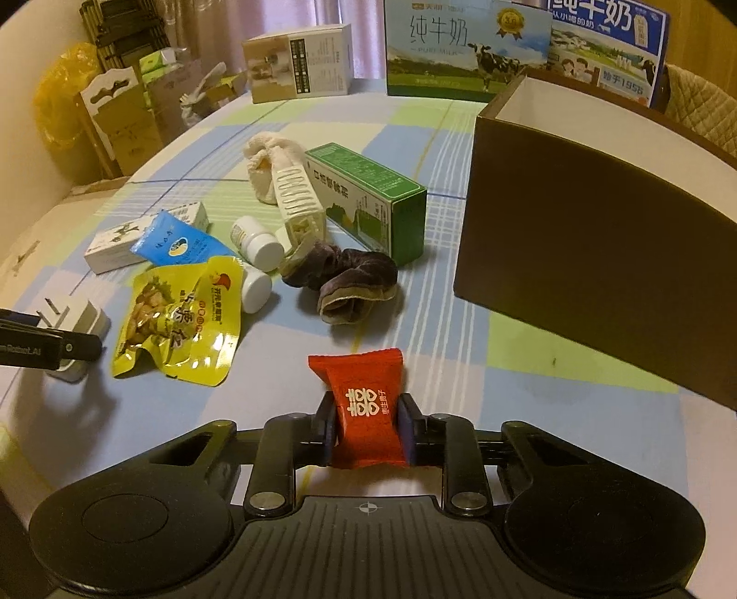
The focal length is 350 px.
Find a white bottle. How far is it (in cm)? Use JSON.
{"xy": [257, 284], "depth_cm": 20.3}
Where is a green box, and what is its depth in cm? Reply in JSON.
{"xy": [374, 202], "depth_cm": 20.9}
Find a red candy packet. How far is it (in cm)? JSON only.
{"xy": [364, 383], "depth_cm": 14.0}
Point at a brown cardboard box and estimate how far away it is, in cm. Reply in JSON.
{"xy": [126, 121], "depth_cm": 83.5}
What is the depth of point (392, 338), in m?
0.200
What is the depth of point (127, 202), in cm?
34.5
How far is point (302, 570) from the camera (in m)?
0.041
